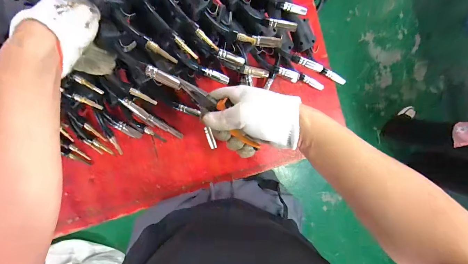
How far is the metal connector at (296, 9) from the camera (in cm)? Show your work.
Opposite edges: (283, 5), (307, 12)
Physical size ≈ 5.3 cm
Size in the image = √((307 - 283)² + (12 - 5)²) = 25 px
Focal length ≈ 240 px
Depth = focal length × physical size / size in the image = 240 × 5.3 / 25 = 50.9 cm
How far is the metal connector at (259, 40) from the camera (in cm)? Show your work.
Opposite edges: (236, 38), (281, 43)
Physical size ≈ 8.1 cm
Size in the image = √((281 - 236)² + (43 - 38)²) = 45 px
Depth = focal length × physical size / size in the image = 240 × 8.1 / 45 = 43.2 cm
